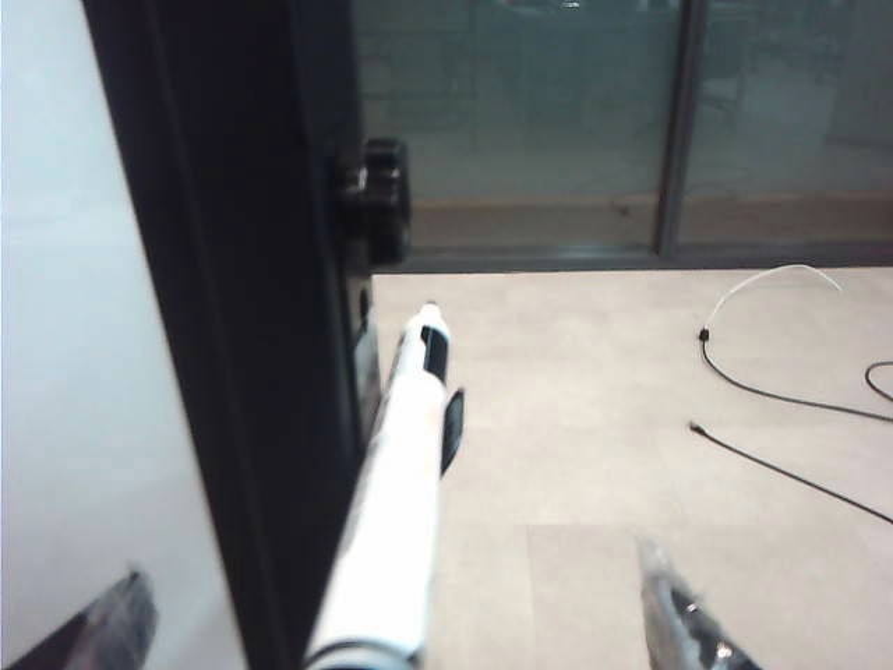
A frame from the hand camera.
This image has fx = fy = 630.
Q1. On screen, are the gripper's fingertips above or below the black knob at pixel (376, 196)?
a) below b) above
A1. a) below

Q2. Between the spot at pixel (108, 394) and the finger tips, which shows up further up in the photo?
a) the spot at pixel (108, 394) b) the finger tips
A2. a) the spot at pixel (108, 394)

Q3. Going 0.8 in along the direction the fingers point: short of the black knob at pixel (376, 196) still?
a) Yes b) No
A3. a) Yes

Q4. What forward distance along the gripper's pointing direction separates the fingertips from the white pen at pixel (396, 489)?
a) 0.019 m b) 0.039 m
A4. a) 0.019 m

